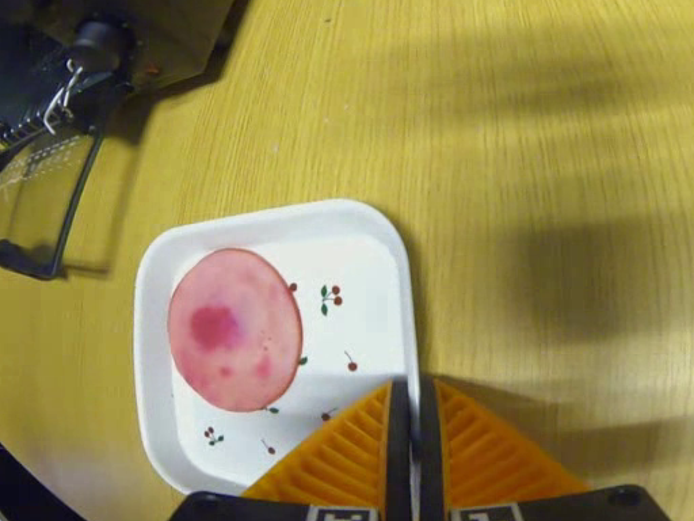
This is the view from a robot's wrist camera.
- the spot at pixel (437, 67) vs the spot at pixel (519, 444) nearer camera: the spot at pixel (519, 444)
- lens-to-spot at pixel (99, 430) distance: 268 mm
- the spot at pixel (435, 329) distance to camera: 168 mm
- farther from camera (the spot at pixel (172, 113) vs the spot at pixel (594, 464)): the spot at pixel (172, 113)
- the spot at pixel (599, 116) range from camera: 147 mm
